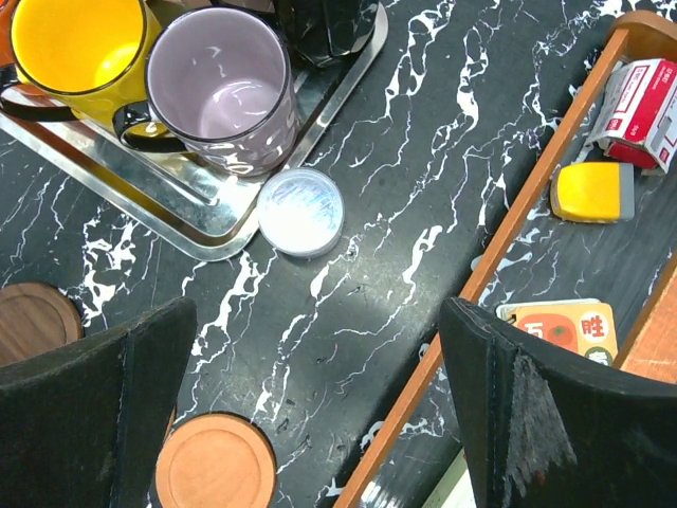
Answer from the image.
**Question:** I need to center on the purple-grey mug. Shift left or right?
**Answer:** Left.

**Question:** Question for the scene: gripper goes 7 cm ahead in its facing direction — is the red-and-white box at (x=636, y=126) still beyond it?
**Answer:** Yep.

**Question:** Estimate the left/right move needed to align the gripper with the red-and-white box. [cm]
**Answer:** 22.4 cm right.

**Question:** What's the remaining forward stroke to the purple-grey mug in cm?
**Answer:** Approximately 22.9 cm.

